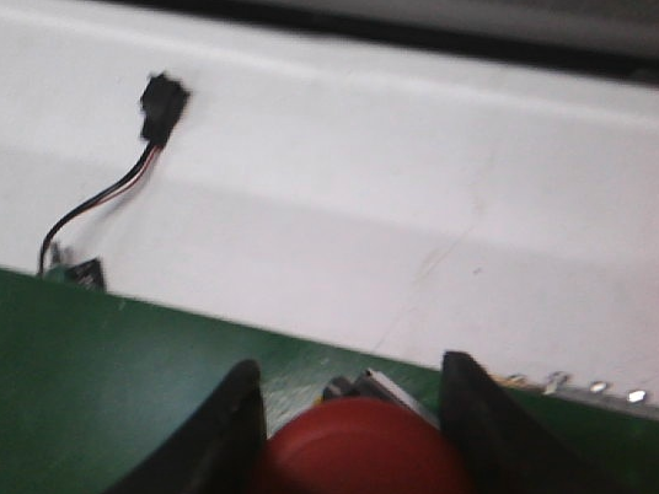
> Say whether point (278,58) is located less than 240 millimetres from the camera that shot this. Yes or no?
No.
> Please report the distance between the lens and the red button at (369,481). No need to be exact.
88 millimetres.
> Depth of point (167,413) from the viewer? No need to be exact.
237 millimetres.
